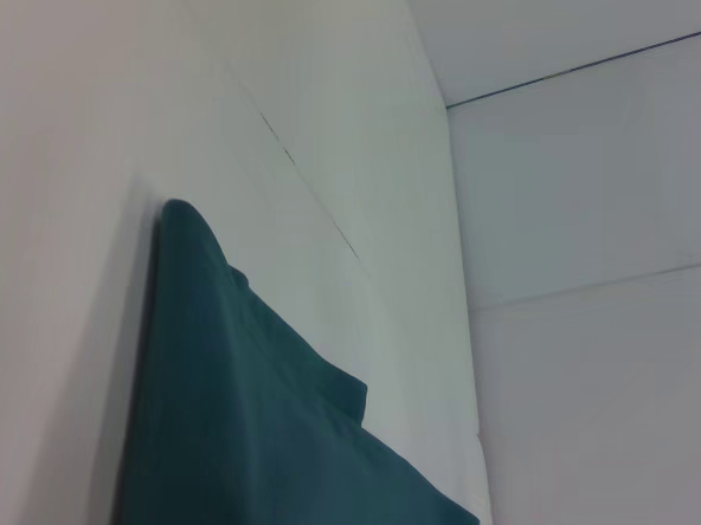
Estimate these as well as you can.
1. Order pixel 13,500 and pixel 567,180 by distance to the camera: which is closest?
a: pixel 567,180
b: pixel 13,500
b
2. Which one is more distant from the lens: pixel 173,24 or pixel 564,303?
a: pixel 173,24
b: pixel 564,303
b
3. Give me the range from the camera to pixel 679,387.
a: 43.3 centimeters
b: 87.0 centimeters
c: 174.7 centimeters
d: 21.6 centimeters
b
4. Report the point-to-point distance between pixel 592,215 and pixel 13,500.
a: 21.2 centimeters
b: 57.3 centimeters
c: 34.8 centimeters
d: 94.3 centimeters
d
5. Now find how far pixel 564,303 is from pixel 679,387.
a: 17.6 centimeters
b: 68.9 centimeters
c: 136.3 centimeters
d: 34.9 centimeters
a
